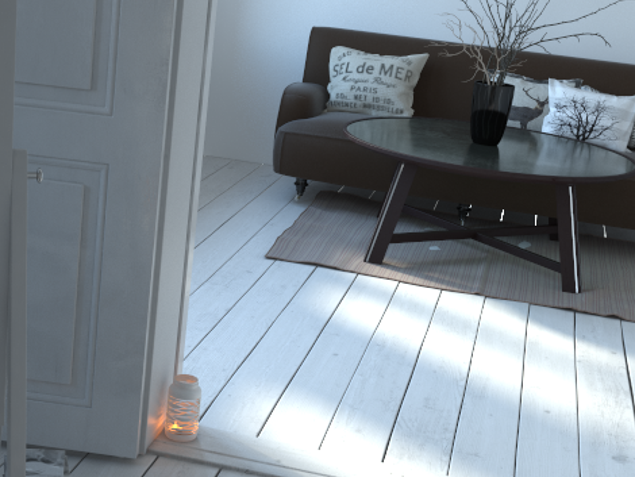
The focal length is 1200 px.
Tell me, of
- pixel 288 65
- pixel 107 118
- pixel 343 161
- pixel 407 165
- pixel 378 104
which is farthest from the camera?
pixel 288 65

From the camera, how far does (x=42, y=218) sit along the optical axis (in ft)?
9.34

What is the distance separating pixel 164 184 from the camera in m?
2.90

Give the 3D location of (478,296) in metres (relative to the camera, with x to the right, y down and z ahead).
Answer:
(0.64, 0.23, 4.87)

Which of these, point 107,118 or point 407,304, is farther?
point 407,304

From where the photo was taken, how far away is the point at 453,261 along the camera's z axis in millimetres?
5341

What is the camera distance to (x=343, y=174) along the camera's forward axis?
590 cm

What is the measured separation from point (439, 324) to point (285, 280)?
2.21ft

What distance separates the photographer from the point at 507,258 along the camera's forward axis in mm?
5499

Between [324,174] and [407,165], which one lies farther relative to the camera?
[324,174]

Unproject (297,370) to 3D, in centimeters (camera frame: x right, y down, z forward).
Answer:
(-6, 42, 384)

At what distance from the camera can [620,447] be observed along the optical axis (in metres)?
3.53

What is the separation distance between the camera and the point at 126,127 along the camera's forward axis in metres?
2.79

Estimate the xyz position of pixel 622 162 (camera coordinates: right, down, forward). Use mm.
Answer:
(1327, -329, 5364)

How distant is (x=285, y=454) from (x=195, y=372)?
0.62 meters

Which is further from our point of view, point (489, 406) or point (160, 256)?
point (489, 406)

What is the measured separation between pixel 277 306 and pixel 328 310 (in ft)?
0.63

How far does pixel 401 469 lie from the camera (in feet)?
10.4

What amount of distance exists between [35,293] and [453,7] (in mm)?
4196

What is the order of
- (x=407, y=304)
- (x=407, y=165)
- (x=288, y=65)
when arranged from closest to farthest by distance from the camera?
1. (x=407, y=304)
2. (x=407, y=165)
3. (x=288, y=65)

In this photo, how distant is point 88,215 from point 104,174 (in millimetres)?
111

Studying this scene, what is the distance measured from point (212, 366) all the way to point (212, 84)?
136 inches

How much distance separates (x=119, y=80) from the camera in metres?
2.76
